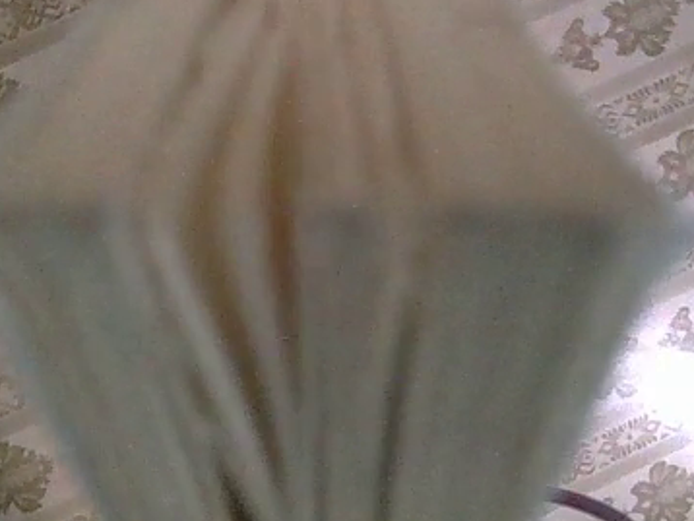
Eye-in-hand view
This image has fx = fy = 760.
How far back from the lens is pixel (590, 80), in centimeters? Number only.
69.3
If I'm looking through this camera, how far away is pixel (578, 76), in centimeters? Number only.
69.1
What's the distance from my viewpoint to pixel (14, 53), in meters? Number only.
0.626
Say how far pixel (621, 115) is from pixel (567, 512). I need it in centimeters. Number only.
37.5
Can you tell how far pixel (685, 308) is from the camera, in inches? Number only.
28.3
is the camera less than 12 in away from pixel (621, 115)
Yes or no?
no
